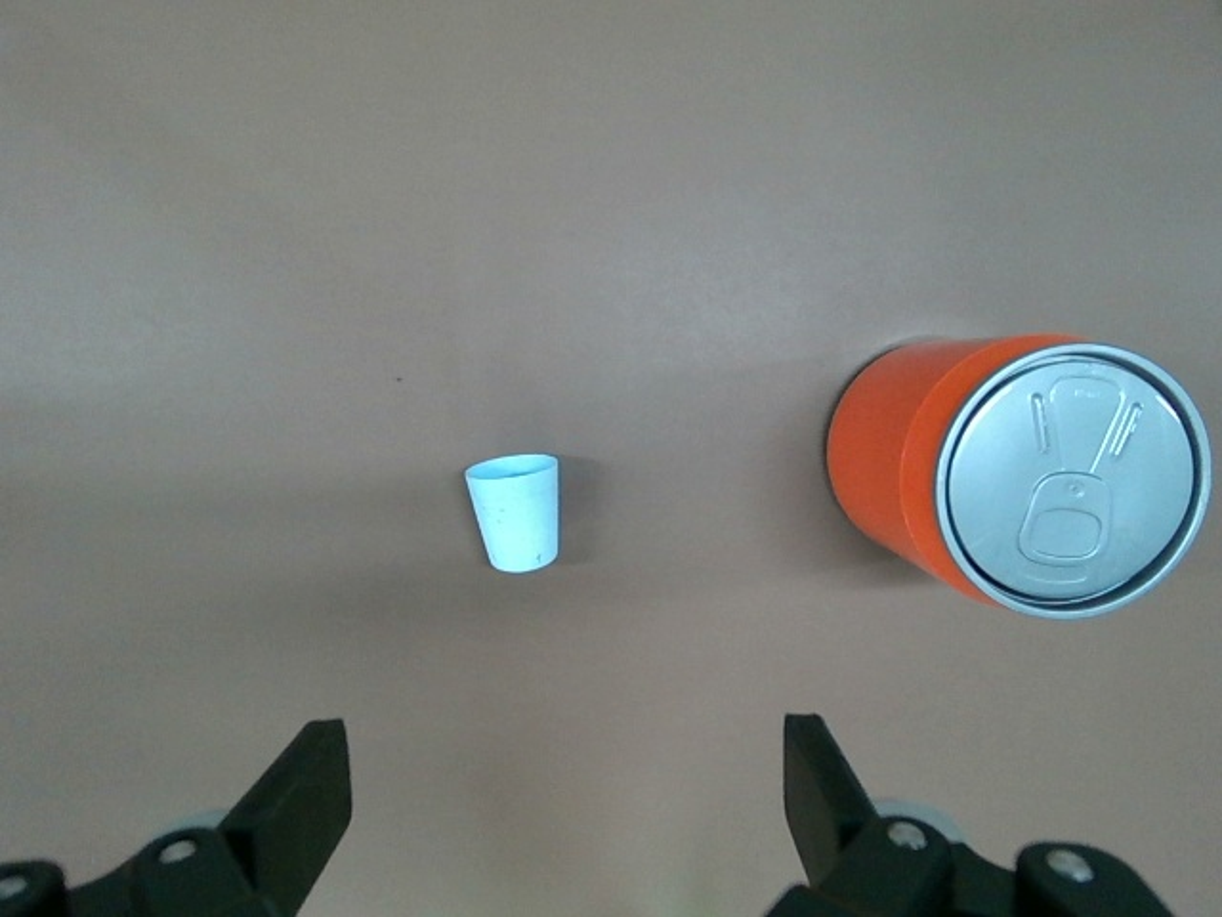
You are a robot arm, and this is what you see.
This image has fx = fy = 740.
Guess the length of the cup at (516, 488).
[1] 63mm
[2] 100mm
2

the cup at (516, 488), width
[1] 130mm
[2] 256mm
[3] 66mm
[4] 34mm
3

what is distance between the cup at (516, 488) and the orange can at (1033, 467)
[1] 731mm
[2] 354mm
2

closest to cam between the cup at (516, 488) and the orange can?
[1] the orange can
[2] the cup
1

